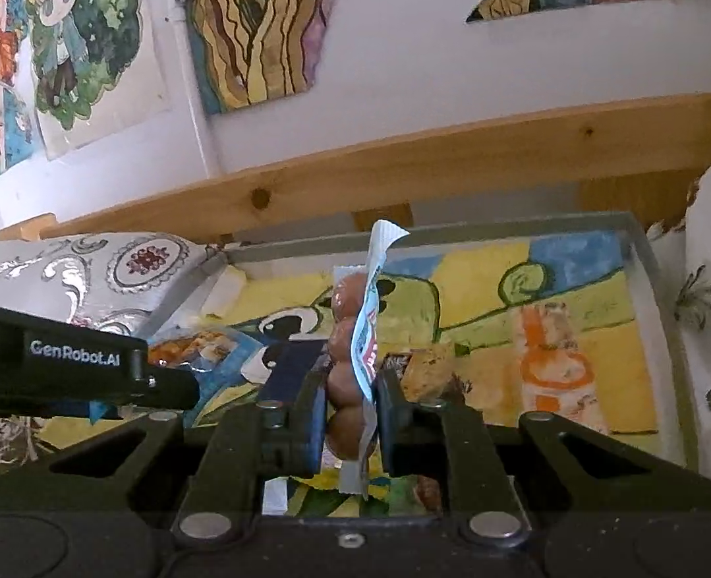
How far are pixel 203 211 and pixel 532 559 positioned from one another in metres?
0.46

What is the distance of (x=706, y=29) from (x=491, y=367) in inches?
14.28

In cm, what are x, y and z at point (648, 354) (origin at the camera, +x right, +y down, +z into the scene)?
(15.0, 3.5, 21.9)

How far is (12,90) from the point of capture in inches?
23.53

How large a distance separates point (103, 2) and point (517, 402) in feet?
2.07

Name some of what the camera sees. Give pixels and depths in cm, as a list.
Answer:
- tray [669, 338]: 20.1 cm

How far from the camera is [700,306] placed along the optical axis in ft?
0.70

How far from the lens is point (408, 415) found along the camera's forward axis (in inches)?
3.92

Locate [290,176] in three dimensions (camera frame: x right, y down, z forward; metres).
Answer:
(-0.056, -0.098, 0.419)

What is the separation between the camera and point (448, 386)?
0.23m

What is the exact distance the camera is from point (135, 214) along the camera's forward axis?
1.601ft

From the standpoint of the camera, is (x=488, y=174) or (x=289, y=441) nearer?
(x=289, y=441)

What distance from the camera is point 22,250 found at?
0.41 metres

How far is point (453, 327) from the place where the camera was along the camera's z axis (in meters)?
0.31

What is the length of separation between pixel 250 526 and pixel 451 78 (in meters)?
0.42

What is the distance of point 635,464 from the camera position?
0.07m

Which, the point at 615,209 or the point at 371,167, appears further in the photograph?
the point at 371,167

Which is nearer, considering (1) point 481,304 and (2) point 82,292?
(1) point 481,304
